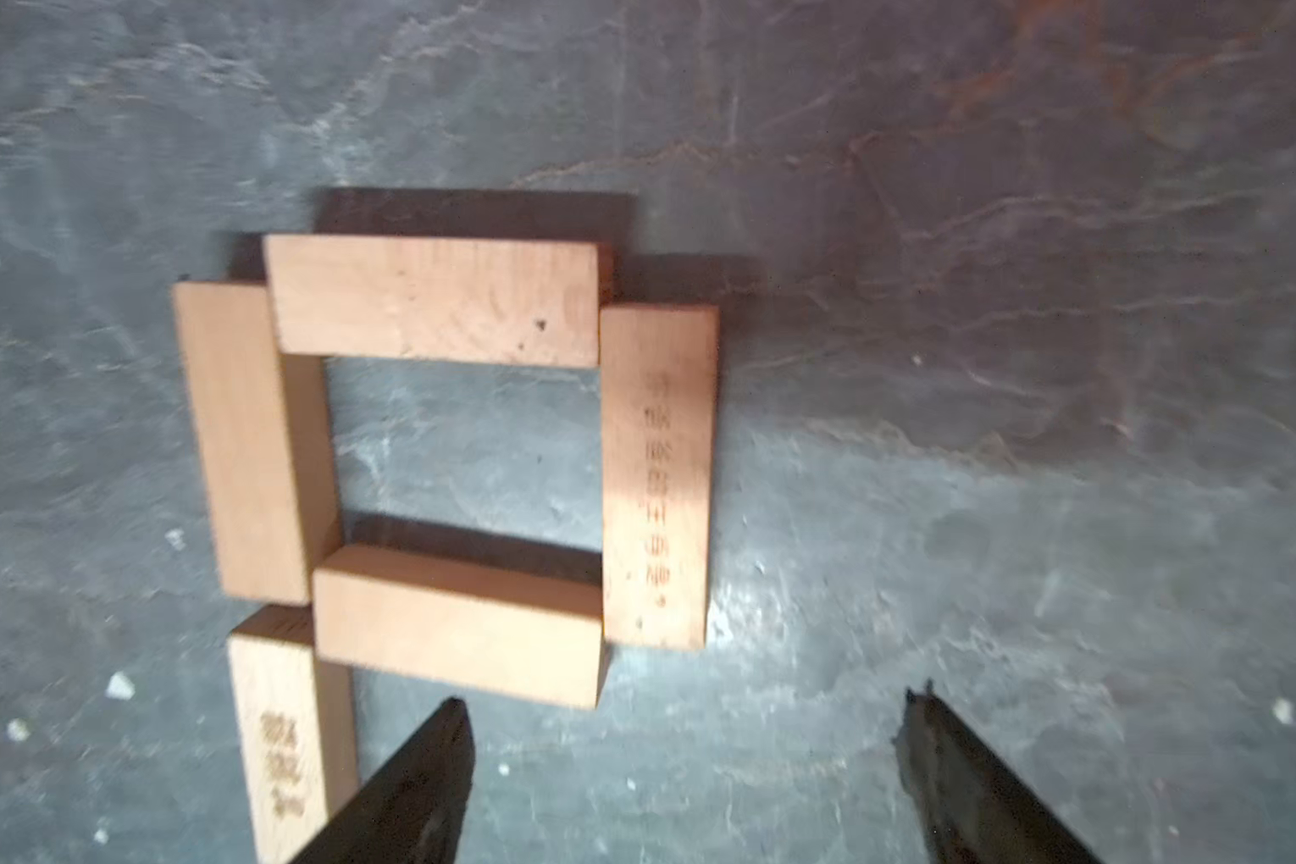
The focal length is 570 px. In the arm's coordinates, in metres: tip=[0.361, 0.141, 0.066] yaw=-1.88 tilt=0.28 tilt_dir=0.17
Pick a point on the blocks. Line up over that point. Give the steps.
Blocks: pixel (435, 305)
Spot straight below the gripper: (711, 605)
Error right in the picture: about -0.061 m
Error up in the picture: about 0.064 m
Picture right, in the arm's axes = (cos(yaw), sin(yaw)) = (cos(-1.88), sin(-1.88)) = (-0.304, -0.953)
Picture up, in the arm's axes = (-sin(yaw), cos(yaw)) = (0.953, -0.304)
Move = error right * picture right + error up * picture up = -0.061 * (-0.304, -0.953) + 0.064 * (0.953, -0.304) = (0.080, 0.039) m
Target = tip + move = (0.361, 0.141) + (0.080, 0.039) = (0.441, 0.180) m
Length of the move = sqrt(0.080^2 + 0.039^2) = 0.089 m
Lined up to begin with (within 0.02 m)? 0.089 >= 0.02, so no
